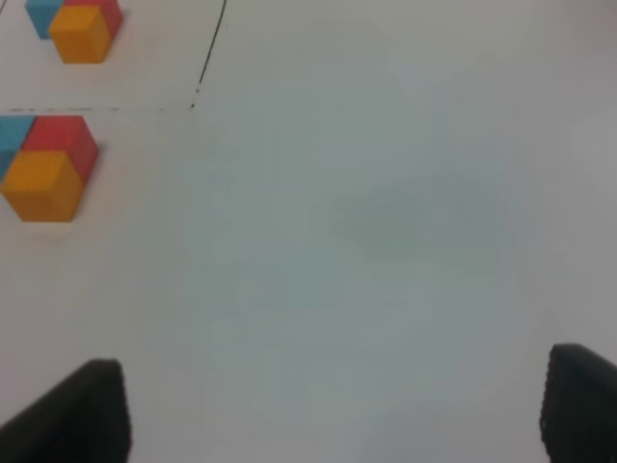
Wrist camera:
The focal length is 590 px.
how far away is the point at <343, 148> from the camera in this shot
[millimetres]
about 498 millimetres
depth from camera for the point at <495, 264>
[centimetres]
about 41.9 centimetres
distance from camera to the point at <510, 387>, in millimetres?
about 362 millimetres
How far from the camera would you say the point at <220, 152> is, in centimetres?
about 49.8 centimetres
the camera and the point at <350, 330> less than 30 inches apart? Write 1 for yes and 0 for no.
1
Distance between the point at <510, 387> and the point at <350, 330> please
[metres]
about 0.104 metres
